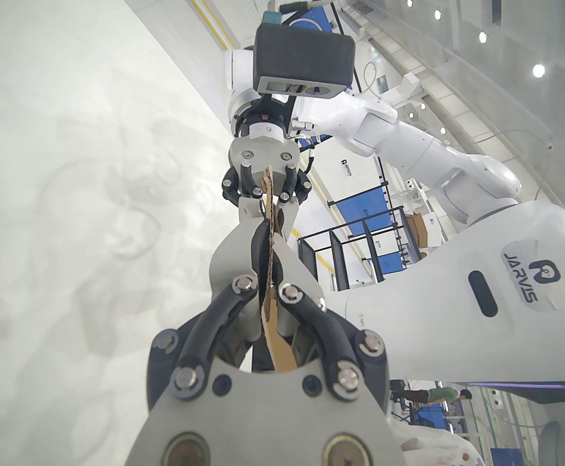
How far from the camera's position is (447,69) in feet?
12.351

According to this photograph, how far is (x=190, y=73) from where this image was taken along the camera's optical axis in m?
1.593

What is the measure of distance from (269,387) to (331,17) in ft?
10.396

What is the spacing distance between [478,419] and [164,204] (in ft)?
20.348

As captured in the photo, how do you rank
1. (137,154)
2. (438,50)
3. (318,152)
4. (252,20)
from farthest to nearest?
(438,50) > (318,152) > (252,20) > (137,154)

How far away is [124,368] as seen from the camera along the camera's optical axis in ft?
0.746

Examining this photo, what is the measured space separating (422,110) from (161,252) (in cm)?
611.2

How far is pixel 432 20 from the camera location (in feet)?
11.689

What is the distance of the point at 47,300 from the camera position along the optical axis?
0.616ft

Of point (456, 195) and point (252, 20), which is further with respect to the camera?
point (252, 20)

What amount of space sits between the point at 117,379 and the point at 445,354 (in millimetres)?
469

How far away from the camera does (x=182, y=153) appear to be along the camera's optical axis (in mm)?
410

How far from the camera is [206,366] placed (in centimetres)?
6.0

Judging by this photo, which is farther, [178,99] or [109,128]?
[178,99]

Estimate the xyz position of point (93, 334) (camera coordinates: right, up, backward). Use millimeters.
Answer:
(-188, -104, -213)

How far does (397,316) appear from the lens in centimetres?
41.1

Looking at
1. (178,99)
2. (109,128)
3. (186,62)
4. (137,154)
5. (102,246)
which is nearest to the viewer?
(102,246)

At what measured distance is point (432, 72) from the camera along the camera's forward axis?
13.479ft

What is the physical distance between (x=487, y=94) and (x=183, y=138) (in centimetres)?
526.7

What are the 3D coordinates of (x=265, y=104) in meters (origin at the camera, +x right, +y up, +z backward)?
(-0.004, 0.140, -0.221)

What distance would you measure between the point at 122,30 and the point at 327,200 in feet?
12.574

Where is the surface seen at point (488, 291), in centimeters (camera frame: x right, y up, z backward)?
(31.5, -7.9, -28.3)

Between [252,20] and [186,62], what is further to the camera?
[252,20]
